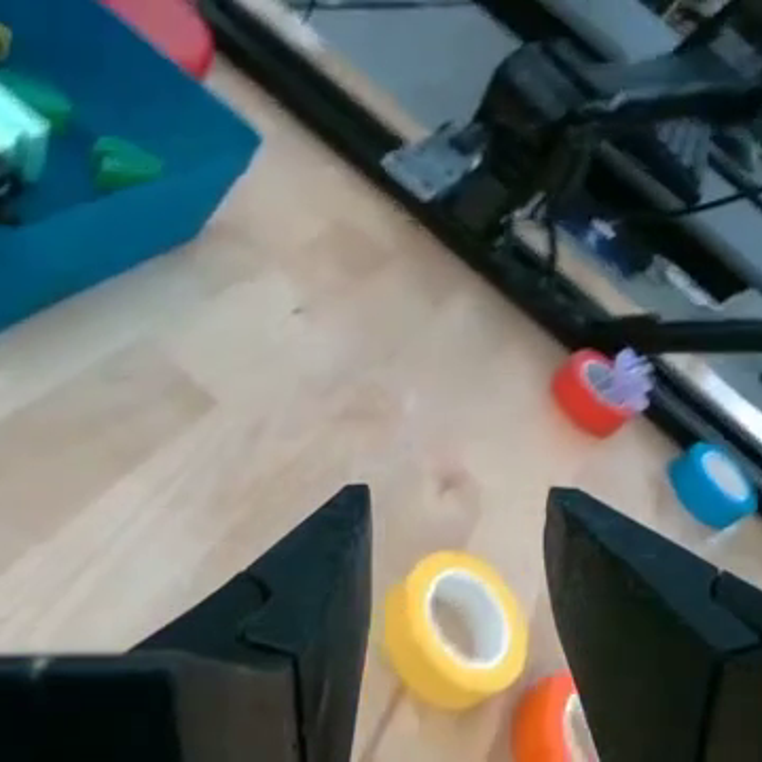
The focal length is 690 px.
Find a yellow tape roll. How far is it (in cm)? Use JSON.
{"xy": [454, 614], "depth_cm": 31.8}
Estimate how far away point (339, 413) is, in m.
0.36
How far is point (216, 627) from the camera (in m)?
0.06
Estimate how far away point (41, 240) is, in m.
0.25
